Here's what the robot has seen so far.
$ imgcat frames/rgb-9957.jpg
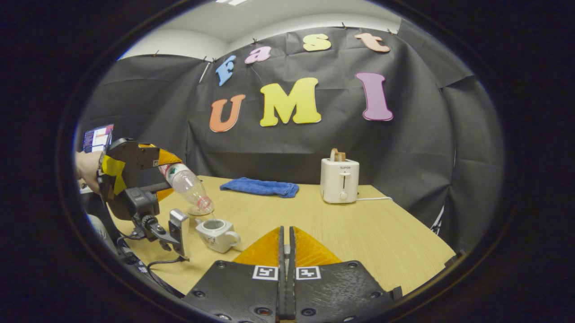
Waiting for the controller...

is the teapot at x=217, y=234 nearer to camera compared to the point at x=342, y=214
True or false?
true
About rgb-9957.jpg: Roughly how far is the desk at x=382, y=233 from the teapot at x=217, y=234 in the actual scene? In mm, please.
354
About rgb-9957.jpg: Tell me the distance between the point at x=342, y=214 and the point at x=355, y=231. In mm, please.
109
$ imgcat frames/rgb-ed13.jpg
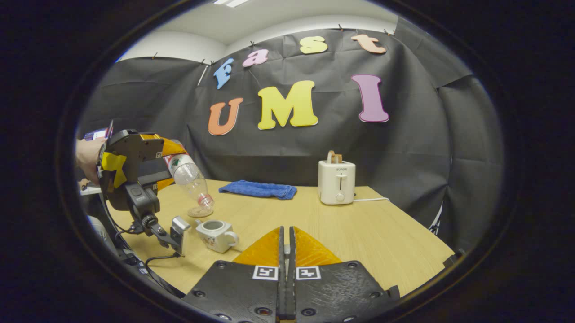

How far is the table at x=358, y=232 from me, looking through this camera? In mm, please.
282
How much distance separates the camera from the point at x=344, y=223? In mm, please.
341
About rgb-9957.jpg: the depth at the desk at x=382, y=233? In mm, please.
252
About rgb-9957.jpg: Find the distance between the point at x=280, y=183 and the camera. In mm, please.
682
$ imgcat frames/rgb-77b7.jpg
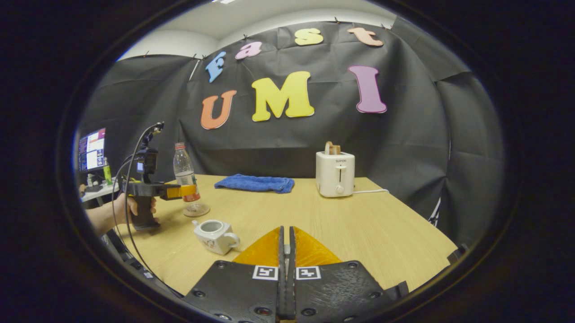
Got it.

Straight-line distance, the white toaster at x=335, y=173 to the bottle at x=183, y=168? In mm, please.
464
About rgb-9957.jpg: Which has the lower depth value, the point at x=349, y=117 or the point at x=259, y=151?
point at x=349, y=117
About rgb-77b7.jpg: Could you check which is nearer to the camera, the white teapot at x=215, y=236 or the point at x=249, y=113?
white teapot at x=215, y=236
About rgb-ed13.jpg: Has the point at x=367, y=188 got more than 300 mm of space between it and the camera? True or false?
true
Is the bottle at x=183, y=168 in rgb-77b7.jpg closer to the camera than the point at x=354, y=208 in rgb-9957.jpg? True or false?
true
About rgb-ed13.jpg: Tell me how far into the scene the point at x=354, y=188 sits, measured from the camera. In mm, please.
472
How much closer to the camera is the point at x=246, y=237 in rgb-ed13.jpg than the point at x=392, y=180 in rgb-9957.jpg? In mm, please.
284
